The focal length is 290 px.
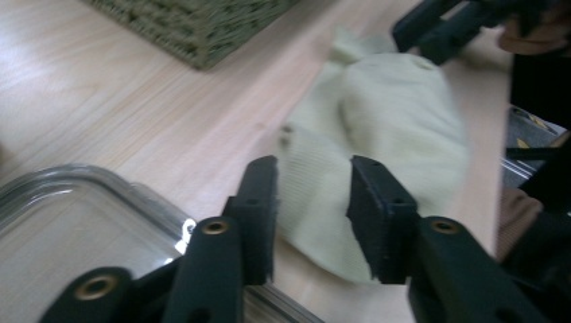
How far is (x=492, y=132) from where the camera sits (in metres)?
0.223

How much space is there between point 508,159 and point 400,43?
1.275 metres

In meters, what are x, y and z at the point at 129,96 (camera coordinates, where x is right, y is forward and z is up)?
(-0.088, 0.164, 0.037)

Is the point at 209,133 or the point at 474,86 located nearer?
the point at 209,133

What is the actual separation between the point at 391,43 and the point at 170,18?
18.1 centimetres

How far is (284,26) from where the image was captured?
234mm

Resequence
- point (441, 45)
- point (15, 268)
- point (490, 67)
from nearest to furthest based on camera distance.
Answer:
1. point (15, 268)
2. point (441, 45)
3. point (490, 67)

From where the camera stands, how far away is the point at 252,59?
204 millimetres

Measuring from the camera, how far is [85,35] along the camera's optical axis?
18.0 cm

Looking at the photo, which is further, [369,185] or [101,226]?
[101,226]

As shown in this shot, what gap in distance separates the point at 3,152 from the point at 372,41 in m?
0.251

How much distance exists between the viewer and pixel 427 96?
17.2cm

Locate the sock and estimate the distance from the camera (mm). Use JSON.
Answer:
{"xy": [396, 115], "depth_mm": 162}

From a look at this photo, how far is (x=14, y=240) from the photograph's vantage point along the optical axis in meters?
0.113

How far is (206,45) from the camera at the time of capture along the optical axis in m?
0.171

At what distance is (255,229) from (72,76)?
6.15 inches

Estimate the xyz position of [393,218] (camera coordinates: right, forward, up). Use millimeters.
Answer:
(27, 73, -14)

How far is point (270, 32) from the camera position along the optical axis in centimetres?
22.5
